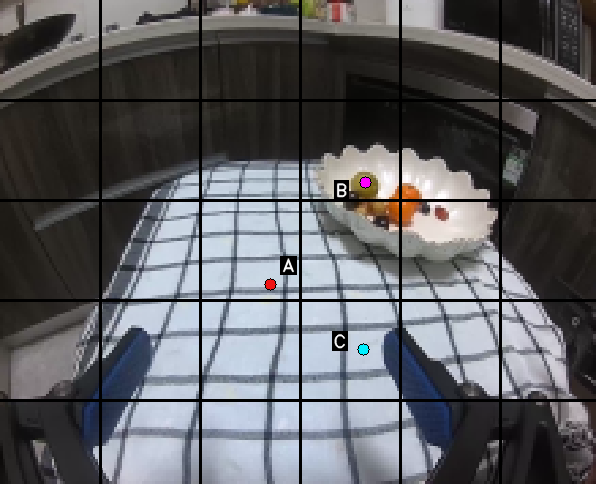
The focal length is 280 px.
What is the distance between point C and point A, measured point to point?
Estimated: 12.6 cm.
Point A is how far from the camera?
I'd say 31.6 cm.
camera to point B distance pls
Around 43.0 cm.
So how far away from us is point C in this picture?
Point C sits about 25.4 cm away.
